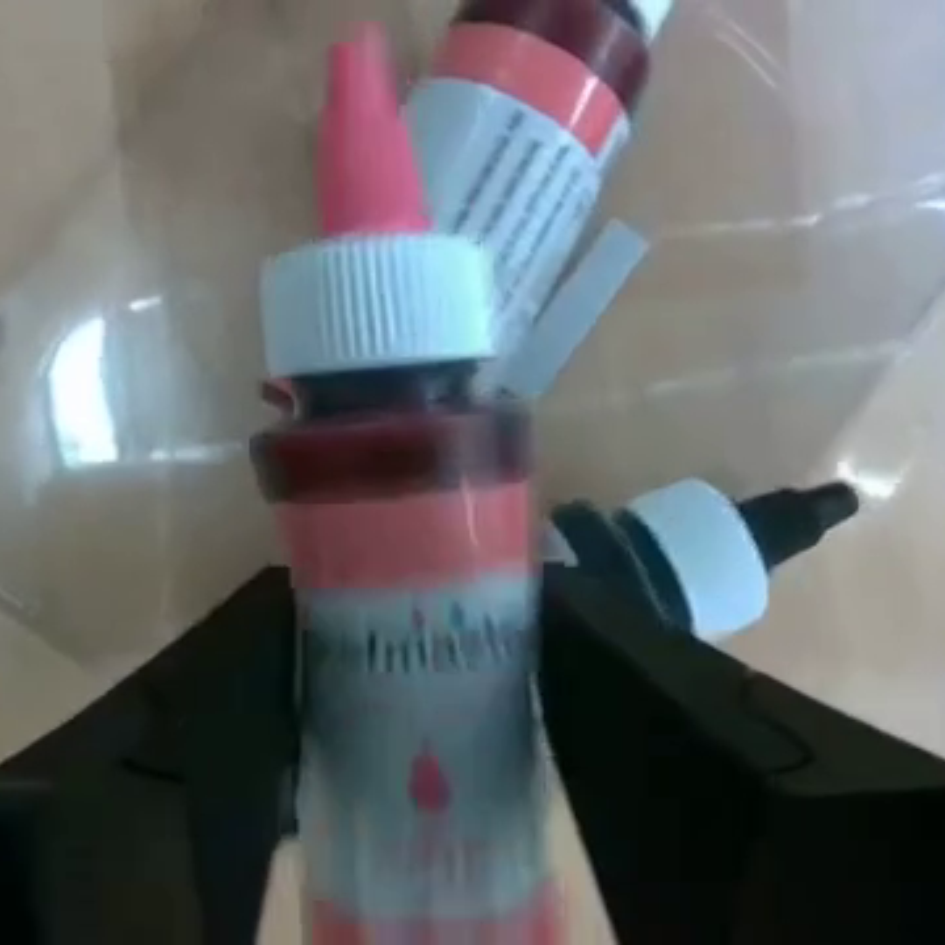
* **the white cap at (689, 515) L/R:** right
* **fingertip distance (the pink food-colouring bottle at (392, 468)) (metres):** 0.03
